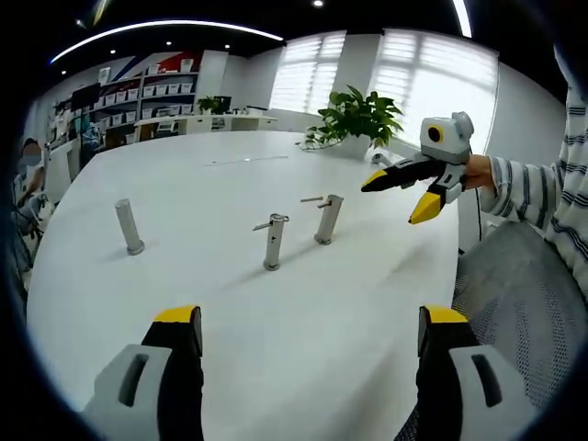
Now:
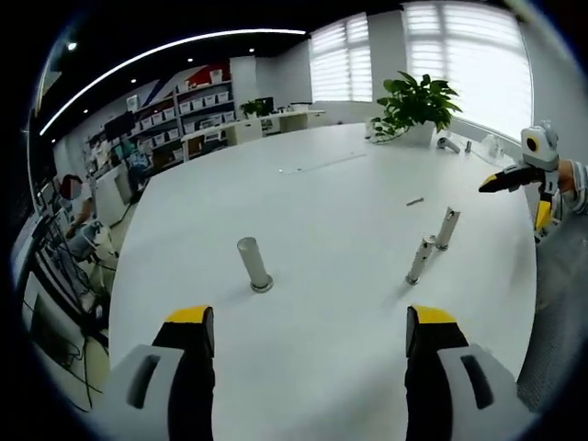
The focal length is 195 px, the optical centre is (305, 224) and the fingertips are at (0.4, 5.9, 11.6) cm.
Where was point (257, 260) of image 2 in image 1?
[131, 224]
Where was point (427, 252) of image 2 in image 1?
[274, 231]
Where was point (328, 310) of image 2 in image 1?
[177, 278]
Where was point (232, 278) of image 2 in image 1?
[117, 242]
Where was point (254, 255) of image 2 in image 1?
[128, 220]
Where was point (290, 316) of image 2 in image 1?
[146, 278]
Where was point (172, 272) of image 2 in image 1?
[79, 234]
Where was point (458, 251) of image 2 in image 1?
[342, 246]
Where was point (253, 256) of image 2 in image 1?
[127, 220]
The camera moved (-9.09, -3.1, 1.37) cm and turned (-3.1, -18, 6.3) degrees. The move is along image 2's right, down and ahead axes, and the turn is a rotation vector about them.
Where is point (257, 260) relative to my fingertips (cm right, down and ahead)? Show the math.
In image 1: (131, 224)
Lens distortion: too large to triangulate
Depth ~ 18.5 cm
Right of the camera ~ -4.7 cm
Down from the camera ~ 3.5 cm
From the fingertips = (right, down, depth) - fingertips = (-4.7, 3.5, 18.5) - (0.4, 5.9, 11.6) = (-5.1, -2.4, 6.9) cm
Would closing now pinch that exact spot? no
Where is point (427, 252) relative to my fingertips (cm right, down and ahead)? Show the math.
In image 1: (274, 231)
Lens distortion: too large to triangulate
Depth ~ 16.6 cm
Right of the camera ~ 12.2 cm
Down from the camera ~ 2.8 cm
From the fingertips = (right, down, depth) - fingertips = (12.2, 2.8, 16.6) - (0.4, 5.9, 11.6) = (11.8, -3.1, 5.0) cm
Would closing now pinch that exact spot? no
